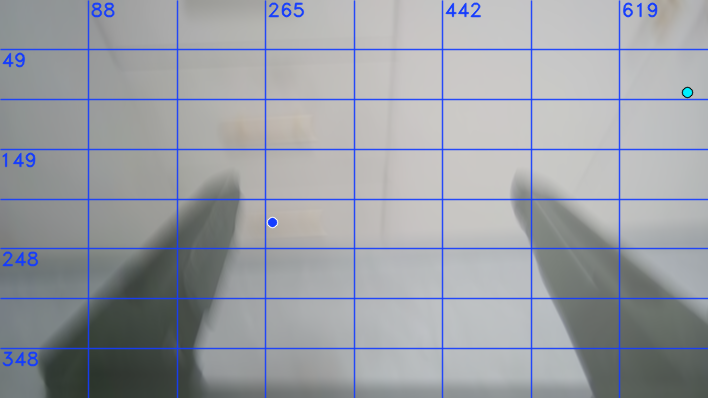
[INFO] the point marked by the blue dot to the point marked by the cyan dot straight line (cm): 82.7
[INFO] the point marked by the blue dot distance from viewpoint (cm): 79.7
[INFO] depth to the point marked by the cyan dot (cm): 64.5
